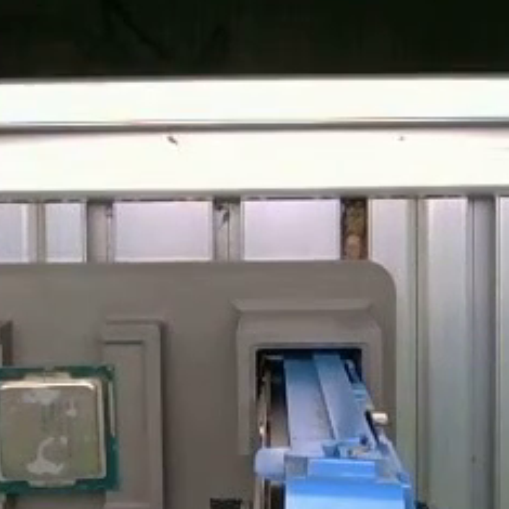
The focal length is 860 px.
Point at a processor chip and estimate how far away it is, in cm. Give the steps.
Location: (50, 412)
Edges: (50, 368), (56, 487)
Apparent size = sqrt((56 - 50)**2 + (487 - 368)**2) = 119 px
Real size ~ 3.5 cm
Distance from the camera = focal length * real size / apparent size = 860 * 3.5 / 119 = 25.3 cm
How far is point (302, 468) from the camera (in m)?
0.143
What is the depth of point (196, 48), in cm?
110.0
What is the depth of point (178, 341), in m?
0.260
